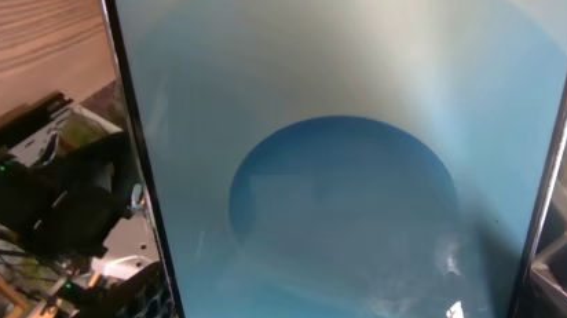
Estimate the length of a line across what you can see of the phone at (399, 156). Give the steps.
Real size ~ 7.0 cm
Endpoints: (138, 154), (559, 158)
Apparent size = sqrt((559 - 138)**2 + (158 - 154)**2) = 421 px
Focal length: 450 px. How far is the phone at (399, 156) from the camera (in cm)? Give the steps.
Distance = focal length * real size / apparent size = 450 * 7.0 / 421 = 7.5 cm
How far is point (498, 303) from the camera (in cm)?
8.7
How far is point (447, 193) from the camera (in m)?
0.077
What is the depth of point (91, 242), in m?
0.449
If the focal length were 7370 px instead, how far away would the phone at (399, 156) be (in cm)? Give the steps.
Distance = focal length * real size / apparent size = 7370 * 7.0 / 421 = 122.5 cm
